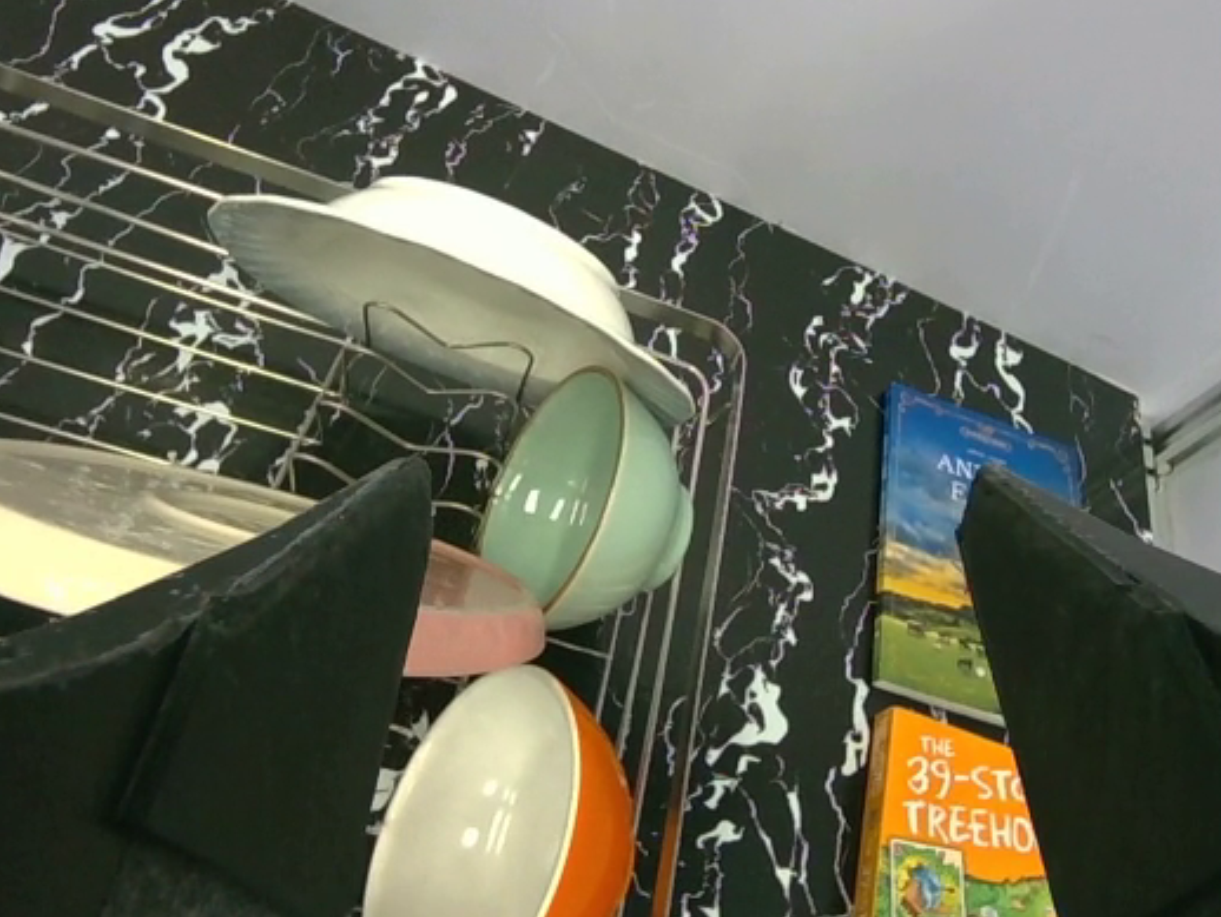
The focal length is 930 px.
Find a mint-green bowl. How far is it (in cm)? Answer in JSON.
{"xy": [566, 508], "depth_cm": 41.7}
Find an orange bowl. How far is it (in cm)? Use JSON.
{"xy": [510, 816], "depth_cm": 33.0}
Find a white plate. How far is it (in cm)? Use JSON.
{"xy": [317, 255], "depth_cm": 38.0}
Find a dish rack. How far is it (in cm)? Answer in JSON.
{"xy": [95, 321], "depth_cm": 46.1}
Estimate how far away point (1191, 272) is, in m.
0.638
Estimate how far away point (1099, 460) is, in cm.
67.0
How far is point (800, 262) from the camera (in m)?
0.679
